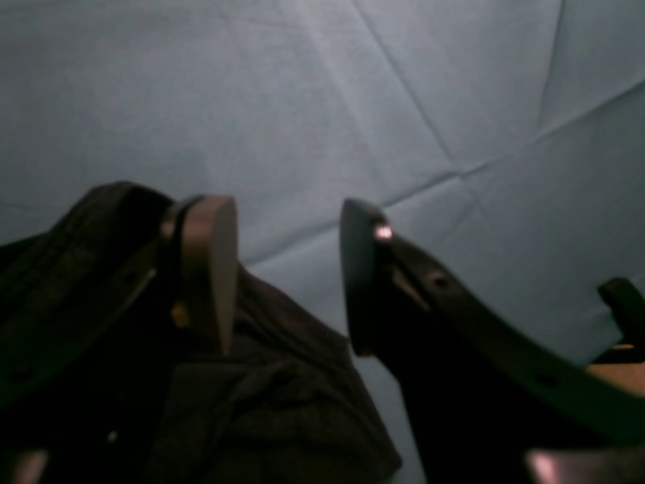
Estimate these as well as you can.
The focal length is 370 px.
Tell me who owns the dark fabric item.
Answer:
Can't tell from the photo.
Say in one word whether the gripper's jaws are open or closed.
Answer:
Open
Let me check the distance from the point at (559, 292) to the point at (259, 405).
Answer:
Around 24.8 centimeters.
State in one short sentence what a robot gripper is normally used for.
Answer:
It is used for grasping and moving objects.
